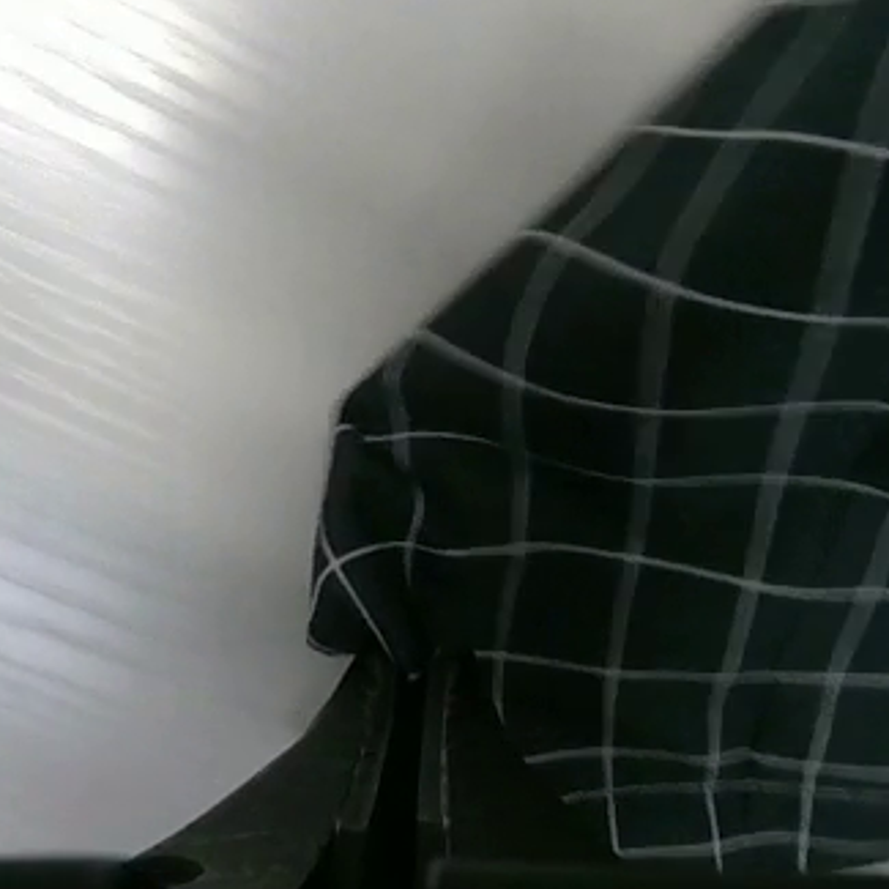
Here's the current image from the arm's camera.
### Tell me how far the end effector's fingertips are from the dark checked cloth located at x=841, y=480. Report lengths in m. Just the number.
0.063

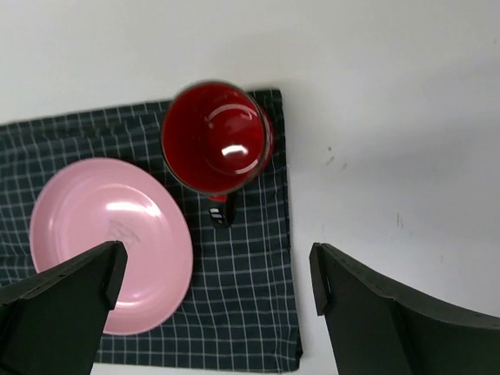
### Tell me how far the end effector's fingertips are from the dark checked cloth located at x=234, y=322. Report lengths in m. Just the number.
0.255

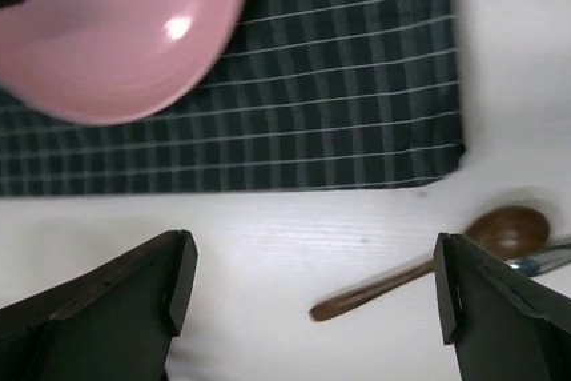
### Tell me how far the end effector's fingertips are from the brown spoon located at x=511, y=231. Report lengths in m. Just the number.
0.171

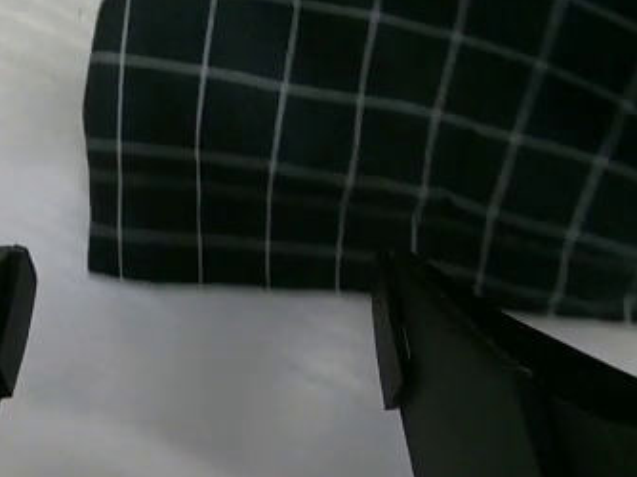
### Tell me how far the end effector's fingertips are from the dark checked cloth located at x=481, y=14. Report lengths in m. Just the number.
0.072

